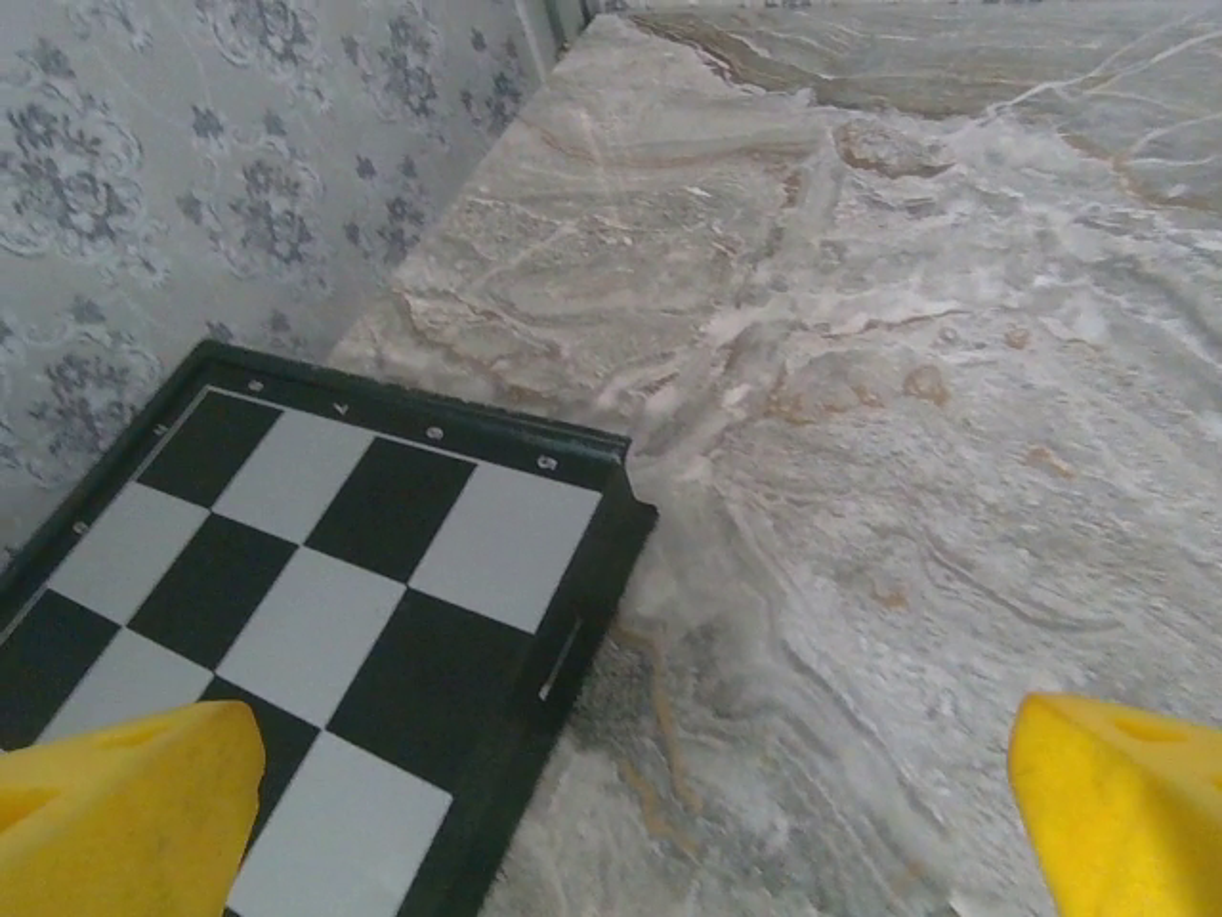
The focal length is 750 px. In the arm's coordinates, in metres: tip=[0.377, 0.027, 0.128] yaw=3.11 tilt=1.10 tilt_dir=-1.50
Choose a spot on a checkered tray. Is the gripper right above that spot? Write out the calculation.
Checkered tray: pixel (287, 574)
Where the gripper would land: (727, 871)
Offset right in the image ≈ -0.113 m
Offset up in the image ≈ 0.071 m
Image right, in the arm's axes = (cos(yaw), sin(yaw)) = (cos(3.11), sin(3.11)) = (-1.000, 0.032)
Image up, in the arm's axes = (-sin(yaw), cos(yaw)) = (-0.032, -1.000)
Move = offset right * image right + offset up * image up = -0.113 * (-1.000, 0.032) + 0.071 * (-0.032, -1.000) = (0.111, -0.075) m
Target = tip + move = (0.377, 0.027) + (0.111, -0.075) = (0.488, -0.048) m
Length of the move = sqrt(0.111^2 + (-0.075)^2) = 0.134 m
Lined up (within 0.02 m)? 0.134 >= 0.02, so no
